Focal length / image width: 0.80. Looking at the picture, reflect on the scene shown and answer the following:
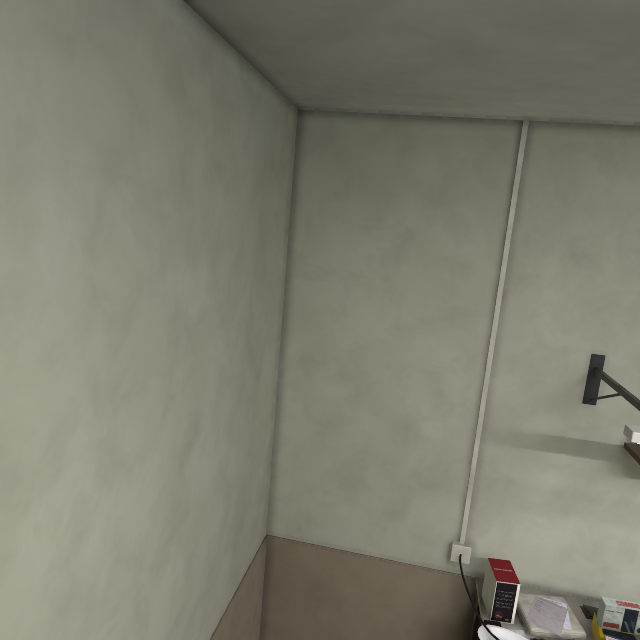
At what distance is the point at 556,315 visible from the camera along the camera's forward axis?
1.966 metres

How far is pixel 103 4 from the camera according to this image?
839mm

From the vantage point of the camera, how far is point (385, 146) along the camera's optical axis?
6.537 ft

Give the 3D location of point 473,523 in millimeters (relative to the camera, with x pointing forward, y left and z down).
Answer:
(2167, -647, 857)

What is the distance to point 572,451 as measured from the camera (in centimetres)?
203.7

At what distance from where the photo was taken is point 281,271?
2090mm

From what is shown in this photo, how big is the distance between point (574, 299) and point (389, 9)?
4.399 ft

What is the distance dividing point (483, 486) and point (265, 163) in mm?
1544

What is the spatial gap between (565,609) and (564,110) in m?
1.839

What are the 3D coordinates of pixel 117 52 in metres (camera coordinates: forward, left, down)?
(0.889, 0.350, -0.462)

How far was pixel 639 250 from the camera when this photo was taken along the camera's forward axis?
6.144 feet

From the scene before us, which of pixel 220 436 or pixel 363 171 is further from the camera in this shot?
pixel 363 171

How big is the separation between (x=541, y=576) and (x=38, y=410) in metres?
2.125

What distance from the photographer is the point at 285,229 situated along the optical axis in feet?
6.801

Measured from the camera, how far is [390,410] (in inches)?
85.04

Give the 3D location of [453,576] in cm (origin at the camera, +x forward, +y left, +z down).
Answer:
(221.5, -57.5, 110.5)

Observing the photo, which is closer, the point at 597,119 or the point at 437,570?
the point at 597,119

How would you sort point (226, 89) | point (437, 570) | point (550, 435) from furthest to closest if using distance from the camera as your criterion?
1. point (437, 570)
2. point (550, 435)
3. point (226, 89)

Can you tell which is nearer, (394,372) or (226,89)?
(226,89)

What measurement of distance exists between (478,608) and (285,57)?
218.6 cm

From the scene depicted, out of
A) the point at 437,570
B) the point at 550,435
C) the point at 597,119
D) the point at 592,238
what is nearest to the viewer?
the point at 597,119

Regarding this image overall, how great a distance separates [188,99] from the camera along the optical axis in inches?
45.51

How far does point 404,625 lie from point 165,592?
54.62 inches
